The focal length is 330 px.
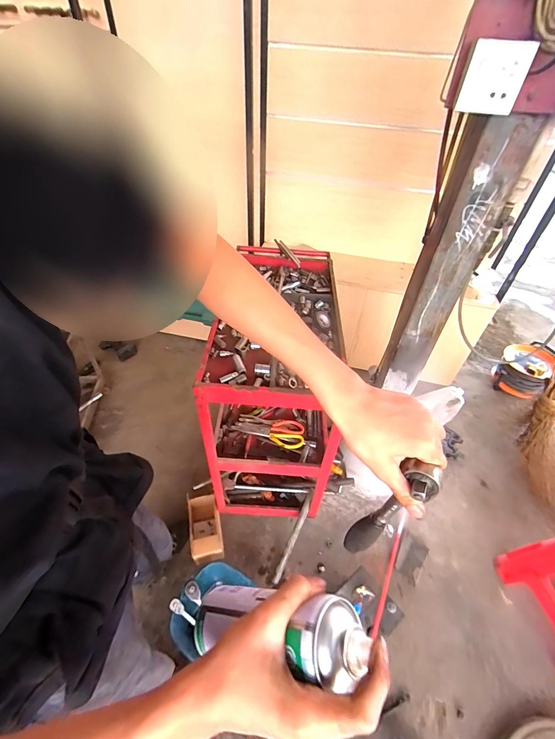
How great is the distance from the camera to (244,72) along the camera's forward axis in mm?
1304

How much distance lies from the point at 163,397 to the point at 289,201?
117.7 centimetres

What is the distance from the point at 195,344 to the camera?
1.994m

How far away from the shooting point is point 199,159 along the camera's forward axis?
1.650 m

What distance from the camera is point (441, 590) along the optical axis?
1.174 m

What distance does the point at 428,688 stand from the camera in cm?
98.2

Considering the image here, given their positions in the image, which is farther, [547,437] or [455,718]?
[547,437]

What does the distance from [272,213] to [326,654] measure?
1831 millimetres

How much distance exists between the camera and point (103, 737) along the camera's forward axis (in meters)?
0.222

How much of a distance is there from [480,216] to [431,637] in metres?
1.248

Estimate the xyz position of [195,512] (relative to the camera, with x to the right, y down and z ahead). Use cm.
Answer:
(-32.1, 55.8, 128.9)

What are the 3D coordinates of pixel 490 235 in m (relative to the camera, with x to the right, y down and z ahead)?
(0.482, -0.303, 0.749)

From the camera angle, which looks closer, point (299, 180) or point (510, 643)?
point (510, 643)

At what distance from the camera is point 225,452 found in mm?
1057

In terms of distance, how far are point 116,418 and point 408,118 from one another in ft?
5.874

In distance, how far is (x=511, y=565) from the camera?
46.46 inches

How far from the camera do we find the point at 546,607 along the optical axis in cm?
103.4

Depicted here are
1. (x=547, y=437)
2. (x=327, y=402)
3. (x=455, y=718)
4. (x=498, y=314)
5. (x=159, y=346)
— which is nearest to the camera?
(x=327, y=402)

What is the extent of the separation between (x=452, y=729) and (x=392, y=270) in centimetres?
165.1

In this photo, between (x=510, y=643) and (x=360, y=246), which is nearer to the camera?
(x=510, y=643)

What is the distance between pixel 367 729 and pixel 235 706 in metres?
0.091

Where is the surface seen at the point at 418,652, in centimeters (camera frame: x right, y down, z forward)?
(44.0, 88.4, 103.0)

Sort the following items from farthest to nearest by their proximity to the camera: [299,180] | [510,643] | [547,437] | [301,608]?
[299,180] > [547,437] > [510,643] > [301,608]
